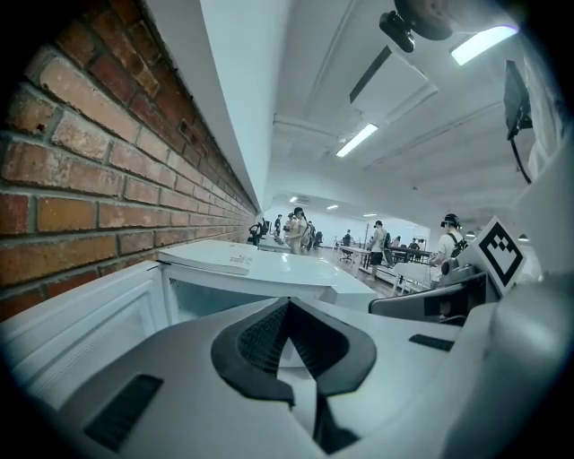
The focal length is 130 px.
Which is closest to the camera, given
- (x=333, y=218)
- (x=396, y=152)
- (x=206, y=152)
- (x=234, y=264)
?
(x=234, y=264)

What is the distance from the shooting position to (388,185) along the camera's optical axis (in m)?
3.458

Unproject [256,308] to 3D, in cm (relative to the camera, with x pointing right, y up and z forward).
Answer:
(-2.2, -5.5, 8.5)

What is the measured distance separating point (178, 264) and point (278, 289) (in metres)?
0.196

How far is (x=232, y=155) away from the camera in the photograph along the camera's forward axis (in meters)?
0.619

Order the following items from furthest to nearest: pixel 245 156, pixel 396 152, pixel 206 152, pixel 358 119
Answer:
pixel 396 152
pixel 358 119
pixel 245 156
pixel 206 152

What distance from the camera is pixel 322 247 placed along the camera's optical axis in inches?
173.06

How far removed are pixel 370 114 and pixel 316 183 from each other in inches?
81.59

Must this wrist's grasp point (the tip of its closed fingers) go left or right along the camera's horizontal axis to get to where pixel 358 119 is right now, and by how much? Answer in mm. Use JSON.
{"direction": "right", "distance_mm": 1165}

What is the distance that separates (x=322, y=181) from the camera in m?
3.463

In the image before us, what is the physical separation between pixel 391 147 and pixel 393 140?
267 millimetres

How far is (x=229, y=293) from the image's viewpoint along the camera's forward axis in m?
0.473

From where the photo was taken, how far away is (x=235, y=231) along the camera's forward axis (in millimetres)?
1349

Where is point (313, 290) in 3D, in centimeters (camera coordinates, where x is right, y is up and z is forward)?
(4.6, -11.6, 24.2)

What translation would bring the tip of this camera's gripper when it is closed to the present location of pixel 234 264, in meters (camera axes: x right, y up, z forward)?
(-0.110, -0.012, 0.128)

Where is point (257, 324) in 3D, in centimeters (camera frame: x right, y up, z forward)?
(-1.8, -5.6, 6.9)

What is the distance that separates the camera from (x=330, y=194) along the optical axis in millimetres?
3509

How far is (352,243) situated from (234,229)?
4.029 metres

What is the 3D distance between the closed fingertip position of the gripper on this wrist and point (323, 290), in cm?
16.1

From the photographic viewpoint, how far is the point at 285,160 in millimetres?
3371

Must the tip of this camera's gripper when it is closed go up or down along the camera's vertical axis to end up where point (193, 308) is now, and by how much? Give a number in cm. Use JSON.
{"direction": "down", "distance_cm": 17.2}

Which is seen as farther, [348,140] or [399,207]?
[399,207]

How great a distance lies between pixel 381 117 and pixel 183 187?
2.805m

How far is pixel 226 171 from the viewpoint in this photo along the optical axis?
0.799 m

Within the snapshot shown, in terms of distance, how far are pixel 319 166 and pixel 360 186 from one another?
127.7 cm

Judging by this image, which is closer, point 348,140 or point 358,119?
point 358,119
